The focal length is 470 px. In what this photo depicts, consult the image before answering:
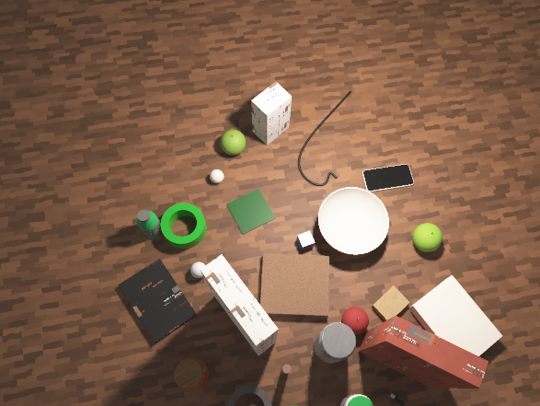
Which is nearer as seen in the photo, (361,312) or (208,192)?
(361,312)

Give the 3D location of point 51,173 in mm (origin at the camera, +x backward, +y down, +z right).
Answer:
(-1387, -83, -622)

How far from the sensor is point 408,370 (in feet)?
3.625

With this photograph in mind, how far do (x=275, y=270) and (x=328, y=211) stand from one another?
0.226 metres

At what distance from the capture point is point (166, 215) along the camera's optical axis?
129.3cm

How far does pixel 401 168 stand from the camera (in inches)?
55.00

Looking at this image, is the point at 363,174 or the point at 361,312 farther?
the point at 363,174

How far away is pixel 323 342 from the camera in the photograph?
1.072 m

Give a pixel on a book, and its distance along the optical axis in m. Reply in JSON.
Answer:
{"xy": [157, 300], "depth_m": 1.241}

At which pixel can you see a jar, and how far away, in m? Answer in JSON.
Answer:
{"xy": [190, 374], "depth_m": 1.099}

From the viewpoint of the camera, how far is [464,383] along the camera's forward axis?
934 mm

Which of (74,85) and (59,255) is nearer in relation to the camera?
(59,255)

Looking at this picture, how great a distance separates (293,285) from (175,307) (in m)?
0.313

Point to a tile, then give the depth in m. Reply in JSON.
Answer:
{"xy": [250, 211], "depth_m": 1.347}

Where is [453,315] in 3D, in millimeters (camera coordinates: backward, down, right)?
(-1208, 294, 481)

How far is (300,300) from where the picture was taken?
1233mm

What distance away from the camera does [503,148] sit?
1434mm

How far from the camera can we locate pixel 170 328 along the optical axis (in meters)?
1.215

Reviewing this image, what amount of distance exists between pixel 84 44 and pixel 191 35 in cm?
33.7

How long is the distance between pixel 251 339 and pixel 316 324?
349 mm
